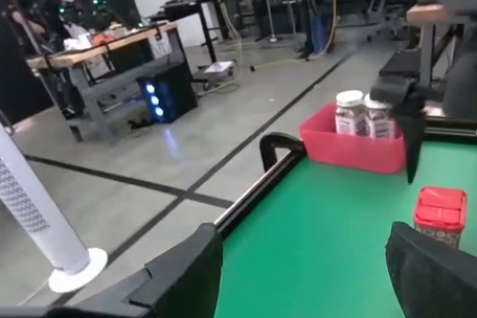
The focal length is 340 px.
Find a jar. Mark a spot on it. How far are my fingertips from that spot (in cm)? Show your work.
Where the fingertips would meet: pixel (303, 241), depth ≈ 11.0 cm
Jar: pixel (350, 126), depth ≈ 62.4 cm
Forward = object depth - fingertip depth = 62.4 - 11.0 = 51.4 cm
Right of the fingertips ≈ 13.6 cm
Down from the fingertips ≈ -12.2 cm
Distance = sqrt(forward^2 + right^2 + down^2) = sqrt(51.4^2 + 13.6^2 + (-12.2)^2) = 54.6 cm
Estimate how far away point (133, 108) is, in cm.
390.9
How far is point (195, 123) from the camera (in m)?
3.56
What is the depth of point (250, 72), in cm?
479.3
